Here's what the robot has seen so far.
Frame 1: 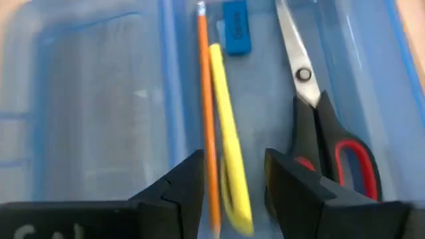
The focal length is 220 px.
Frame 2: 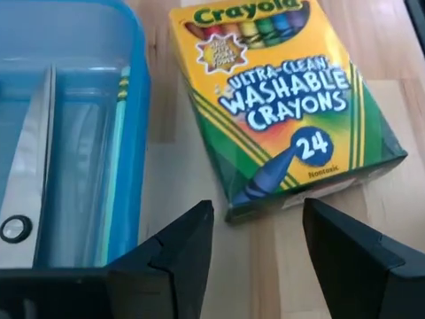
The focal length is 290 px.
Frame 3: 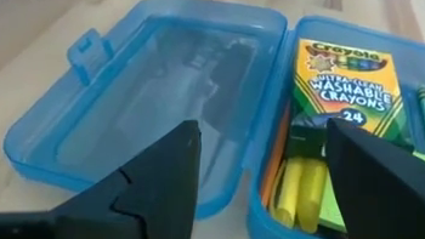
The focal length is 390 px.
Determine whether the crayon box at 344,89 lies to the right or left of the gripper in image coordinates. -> Right
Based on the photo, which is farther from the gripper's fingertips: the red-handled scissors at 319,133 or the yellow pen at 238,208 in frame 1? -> The red-handled scissors
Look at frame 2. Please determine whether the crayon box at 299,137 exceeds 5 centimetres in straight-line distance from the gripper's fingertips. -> No
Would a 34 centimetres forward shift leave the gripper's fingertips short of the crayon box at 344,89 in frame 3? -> No
